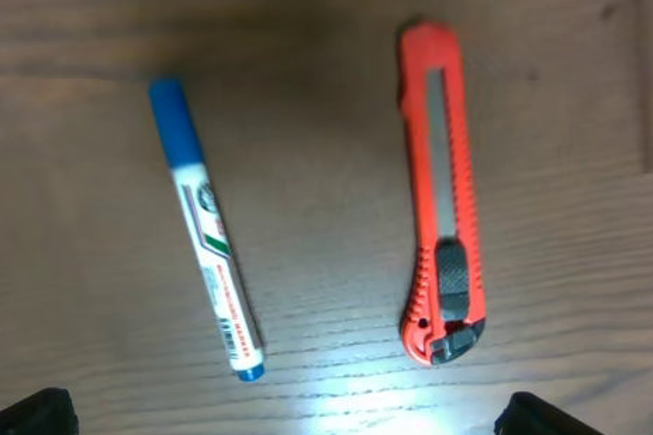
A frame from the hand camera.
Estimate the camera's range to the blue marker.
~7.8 inches
open gripper how much for the blue marker?
~0.6 inches
What is the maximum extent of the blue marker?
~5.4 inches
